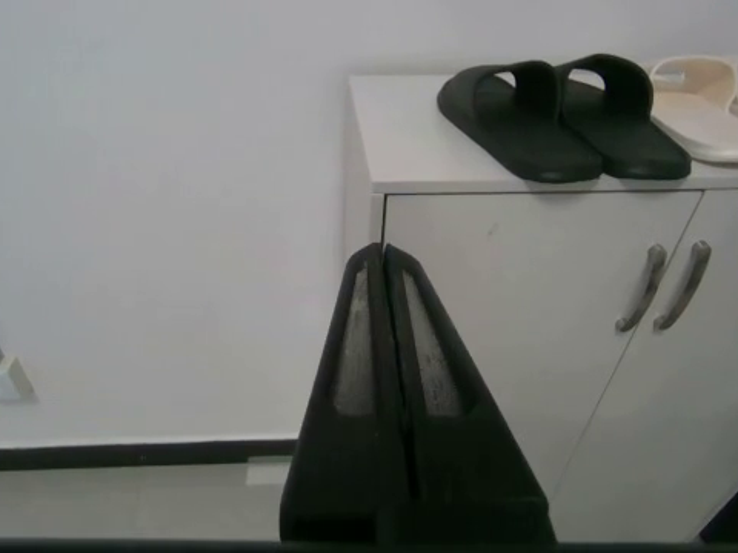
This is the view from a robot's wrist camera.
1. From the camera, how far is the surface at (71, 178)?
roughly 22.0 inches
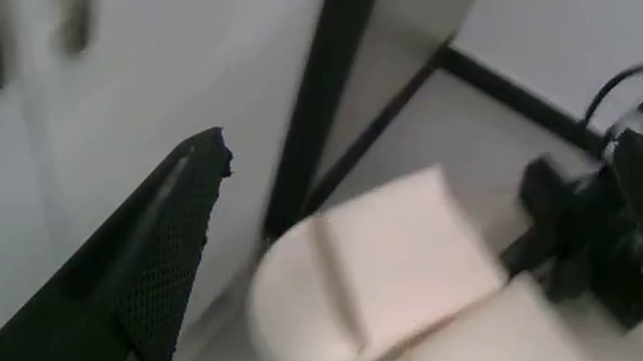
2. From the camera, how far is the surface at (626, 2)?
roughly 37.2 inches
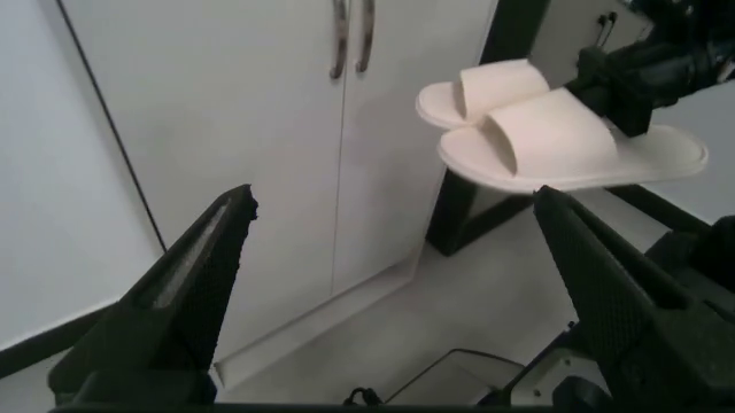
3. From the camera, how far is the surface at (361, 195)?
roughly 22.0 inches
